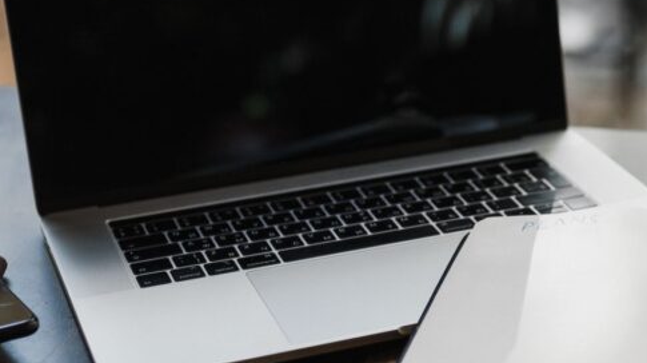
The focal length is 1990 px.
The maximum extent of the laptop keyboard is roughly 252 mm.
